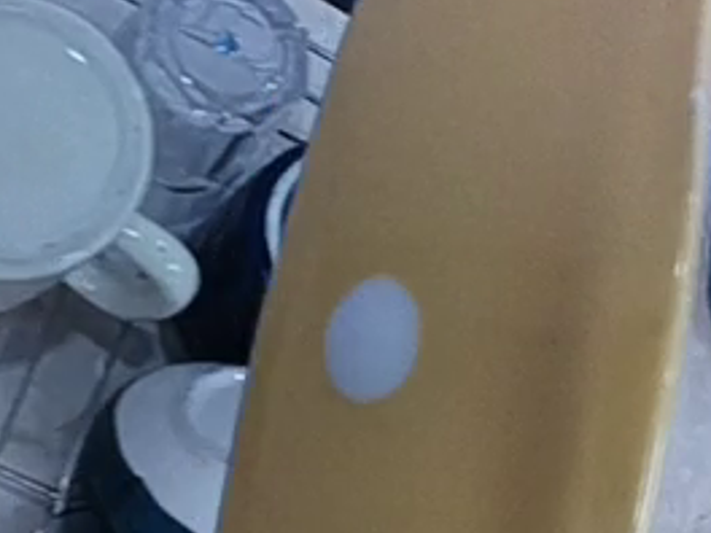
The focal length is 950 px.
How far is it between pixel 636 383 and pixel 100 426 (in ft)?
0.886

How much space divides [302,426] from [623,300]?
2.3cm

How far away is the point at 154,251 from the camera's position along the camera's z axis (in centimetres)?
31.3

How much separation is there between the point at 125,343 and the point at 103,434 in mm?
110

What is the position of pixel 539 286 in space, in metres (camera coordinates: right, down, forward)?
(0.011, 0.001, 0.054)

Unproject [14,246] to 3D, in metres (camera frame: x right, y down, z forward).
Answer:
(-0.102, -0.006, 0.274)

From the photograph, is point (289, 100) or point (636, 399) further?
point (289, 100)

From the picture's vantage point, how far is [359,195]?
0.209 ft

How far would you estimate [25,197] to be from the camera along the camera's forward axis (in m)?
0.281

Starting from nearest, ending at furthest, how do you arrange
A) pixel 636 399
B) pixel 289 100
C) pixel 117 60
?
1. pixel 636 399
2. pixel 117 60
3. pixel 289 100

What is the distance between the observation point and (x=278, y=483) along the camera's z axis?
6.2 centimetres

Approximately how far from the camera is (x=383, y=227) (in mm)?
61

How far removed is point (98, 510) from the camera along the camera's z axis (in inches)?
10.94

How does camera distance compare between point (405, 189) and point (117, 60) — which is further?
point (117, 60)

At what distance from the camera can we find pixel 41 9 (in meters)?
0.301

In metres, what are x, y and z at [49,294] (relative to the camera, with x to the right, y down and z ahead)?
(-0.129, 0.012, 0.388)

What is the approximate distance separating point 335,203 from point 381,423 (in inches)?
0.63

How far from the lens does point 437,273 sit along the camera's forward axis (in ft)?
0.190

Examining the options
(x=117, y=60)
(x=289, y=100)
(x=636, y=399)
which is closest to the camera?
(x=636, y=399)

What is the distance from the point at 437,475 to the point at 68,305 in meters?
0.358

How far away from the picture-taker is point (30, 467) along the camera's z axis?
1.193 feet
